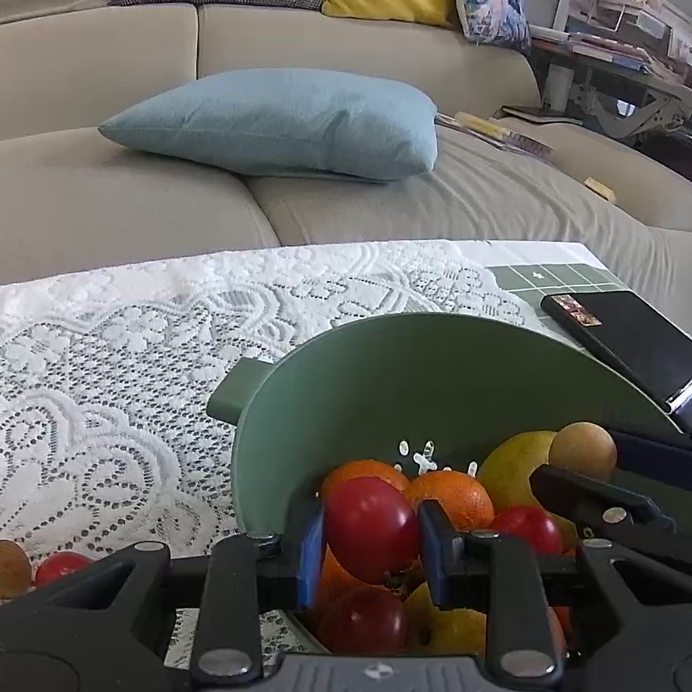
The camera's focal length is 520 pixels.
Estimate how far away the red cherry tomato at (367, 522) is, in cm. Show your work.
True size ≈ 3.0 cm
Edge pixels: (345, 482), (396, 572)
Size in pixels = √((396 - 345)² + (572 - 482)²) = 103 px
Depth = focal length · true size / size in pixels = 520 · 3.0 / 103 = 15.1 cm
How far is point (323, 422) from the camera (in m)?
0.23
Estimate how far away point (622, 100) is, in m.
1.30
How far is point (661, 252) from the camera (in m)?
0.84
